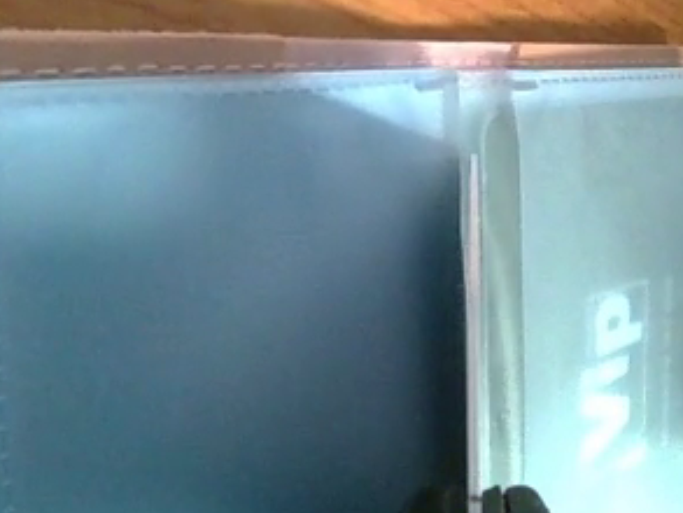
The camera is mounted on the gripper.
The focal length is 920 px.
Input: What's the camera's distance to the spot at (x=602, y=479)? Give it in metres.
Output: 0.136 metres.
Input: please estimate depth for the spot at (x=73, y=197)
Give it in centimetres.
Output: I'd estimate 7.4 centimetres.
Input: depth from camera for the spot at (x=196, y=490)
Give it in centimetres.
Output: I'd estimate 8.4 centimetres.
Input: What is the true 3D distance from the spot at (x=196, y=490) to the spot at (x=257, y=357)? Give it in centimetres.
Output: Looks like 1.3 centimetres.
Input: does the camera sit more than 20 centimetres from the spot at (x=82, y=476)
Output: no
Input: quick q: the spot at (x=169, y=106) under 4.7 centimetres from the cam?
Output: no
